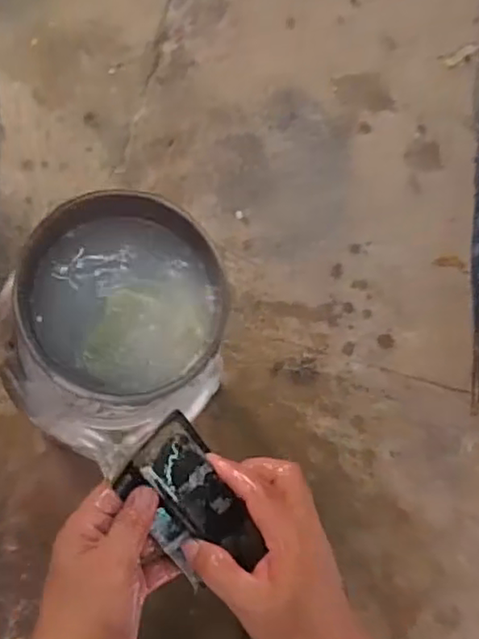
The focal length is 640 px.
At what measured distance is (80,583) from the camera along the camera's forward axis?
0.34m

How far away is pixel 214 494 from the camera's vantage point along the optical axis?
406mm

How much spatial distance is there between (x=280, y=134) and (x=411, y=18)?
481mm

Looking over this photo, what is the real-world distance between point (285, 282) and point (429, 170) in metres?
0.41

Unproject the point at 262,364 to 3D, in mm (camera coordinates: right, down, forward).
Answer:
(47, 113, 1420)

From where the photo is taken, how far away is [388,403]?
142.5cm

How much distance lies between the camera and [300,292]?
5.014ft

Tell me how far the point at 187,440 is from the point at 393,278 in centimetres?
126.8

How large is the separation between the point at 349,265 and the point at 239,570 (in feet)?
3.94

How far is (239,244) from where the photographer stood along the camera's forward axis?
1467mm

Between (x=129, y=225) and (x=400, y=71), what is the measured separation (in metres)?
1.17

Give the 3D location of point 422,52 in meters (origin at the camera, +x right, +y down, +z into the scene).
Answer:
(0.419, -0.588, 1.751)

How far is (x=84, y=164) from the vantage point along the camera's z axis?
1475 mm

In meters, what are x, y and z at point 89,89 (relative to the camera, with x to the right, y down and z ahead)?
(-0.332, -0.468, 1.524)

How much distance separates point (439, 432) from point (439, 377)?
0.405ft

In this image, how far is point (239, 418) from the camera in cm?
142.1

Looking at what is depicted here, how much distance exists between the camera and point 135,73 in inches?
61.62

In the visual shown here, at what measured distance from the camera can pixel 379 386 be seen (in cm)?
145.2
